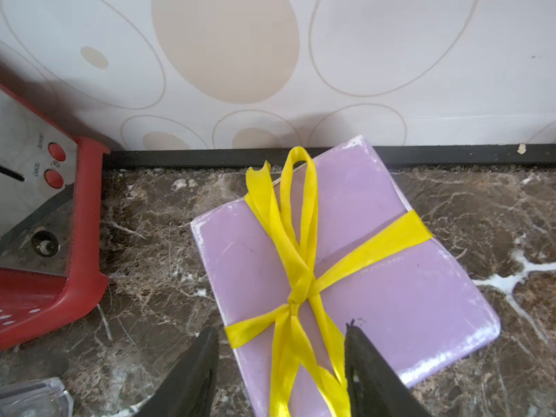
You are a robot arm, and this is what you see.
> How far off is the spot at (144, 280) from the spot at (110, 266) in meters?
0.04
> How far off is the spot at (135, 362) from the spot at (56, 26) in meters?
0.25
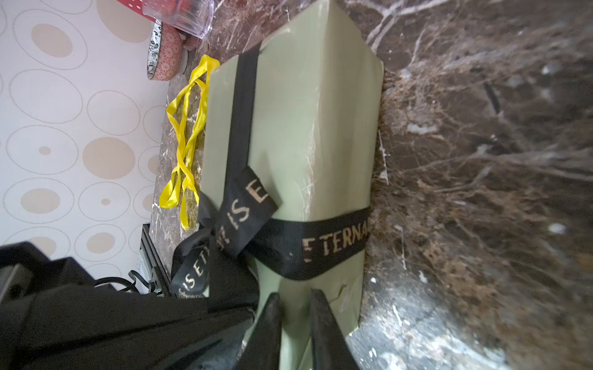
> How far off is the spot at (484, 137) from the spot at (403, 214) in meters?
0.05
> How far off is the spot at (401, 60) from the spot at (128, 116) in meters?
0.68
